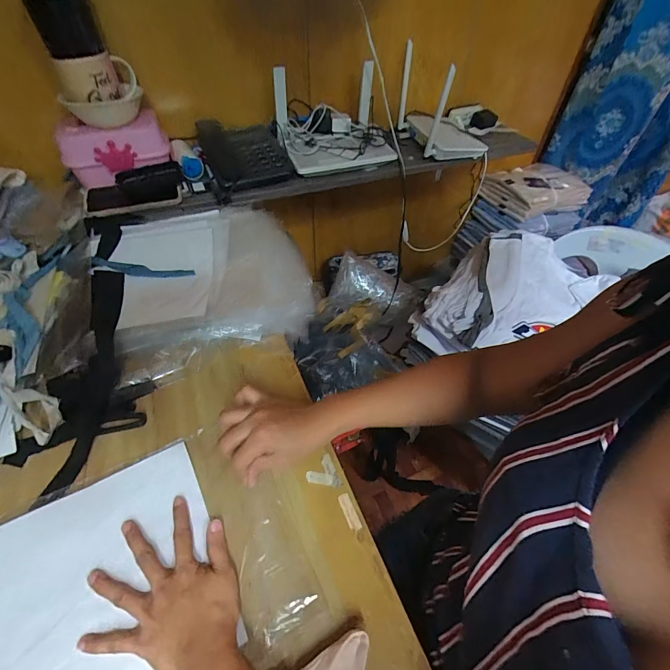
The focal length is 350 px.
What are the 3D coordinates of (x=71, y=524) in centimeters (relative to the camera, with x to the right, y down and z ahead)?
(-26.6, 19.2, 35.5)

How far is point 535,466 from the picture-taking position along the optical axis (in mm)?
198

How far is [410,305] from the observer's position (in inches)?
38.66

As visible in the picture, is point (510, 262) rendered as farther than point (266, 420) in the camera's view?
Yes

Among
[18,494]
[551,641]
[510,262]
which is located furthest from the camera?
[510,262]

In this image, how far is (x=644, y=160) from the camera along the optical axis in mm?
1268

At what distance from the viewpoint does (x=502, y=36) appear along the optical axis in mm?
799

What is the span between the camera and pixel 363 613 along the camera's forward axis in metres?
0.314

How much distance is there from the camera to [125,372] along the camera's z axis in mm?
468

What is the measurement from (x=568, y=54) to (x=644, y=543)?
130.4cm

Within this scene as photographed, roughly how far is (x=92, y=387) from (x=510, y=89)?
1191 mm

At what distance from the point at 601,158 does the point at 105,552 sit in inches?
65.23

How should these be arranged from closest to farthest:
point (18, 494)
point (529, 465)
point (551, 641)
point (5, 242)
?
point (551, 641), point (529, 465), point (18, 494), point (5, 242)

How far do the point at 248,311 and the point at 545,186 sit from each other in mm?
1002

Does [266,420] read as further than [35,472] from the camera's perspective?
No

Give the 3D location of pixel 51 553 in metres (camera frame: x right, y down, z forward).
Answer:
(-0.276, 0.212, 0.341)

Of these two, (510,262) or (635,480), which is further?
(510,262)

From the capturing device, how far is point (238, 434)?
0.334 m

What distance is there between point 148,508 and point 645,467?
41.9cm

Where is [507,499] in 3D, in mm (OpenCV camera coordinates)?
(101, 96, 205)

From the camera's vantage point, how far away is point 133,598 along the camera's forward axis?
310mm

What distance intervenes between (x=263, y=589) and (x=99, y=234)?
57.1 centimetres

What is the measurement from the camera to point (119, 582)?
325 millimetres
